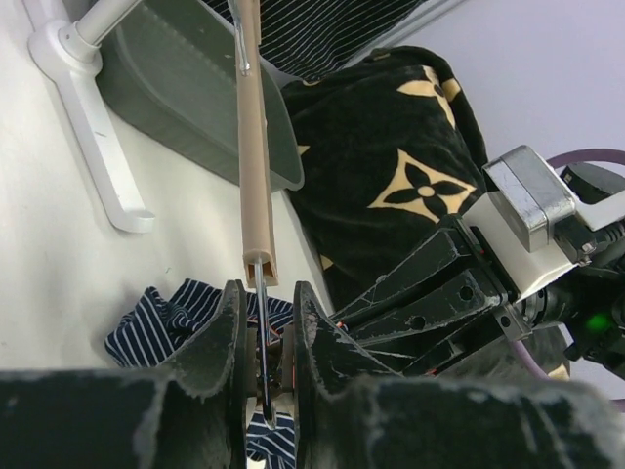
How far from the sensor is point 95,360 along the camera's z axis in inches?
11.60

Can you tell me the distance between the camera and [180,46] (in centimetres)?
59.4

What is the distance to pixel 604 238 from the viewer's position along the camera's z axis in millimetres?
200

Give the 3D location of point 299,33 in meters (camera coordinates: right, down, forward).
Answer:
(-0.010, -0.141, 0.295)

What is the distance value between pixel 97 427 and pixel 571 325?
13.81 inches

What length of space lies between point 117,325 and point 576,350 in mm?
332

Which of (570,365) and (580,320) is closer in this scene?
(580,320)

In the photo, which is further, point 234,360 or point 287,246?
point 287,246

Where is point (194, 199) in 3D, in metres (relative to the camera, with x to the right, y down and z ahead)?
(-0.139, -0.041, 0.486)

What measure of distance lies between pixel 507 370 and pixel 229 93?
615 mm

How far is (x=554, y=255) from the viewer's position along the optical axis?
0.722ft

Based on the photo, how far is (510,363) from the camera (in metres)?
0.655

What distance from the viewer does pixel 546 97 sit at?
771mm

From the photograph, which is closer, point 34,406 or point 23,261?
point 34,406

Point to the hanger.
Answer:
[255, 166]

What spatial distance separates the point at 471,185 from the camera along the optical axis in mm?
673

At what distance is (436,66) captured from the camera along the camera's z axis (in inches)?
29.55

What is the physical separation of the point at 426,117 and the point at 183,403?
2.334ft
